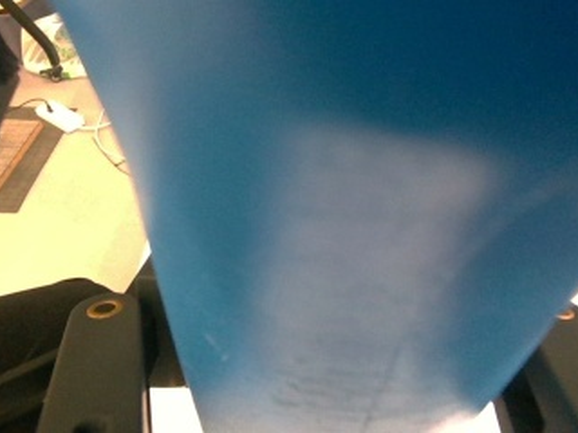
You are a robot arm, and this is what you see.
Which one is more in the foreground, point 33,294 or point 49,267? point 33,294
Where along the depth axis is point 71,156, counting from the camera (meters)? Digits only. 1.53
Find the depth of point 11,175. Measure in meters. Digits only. 1.42
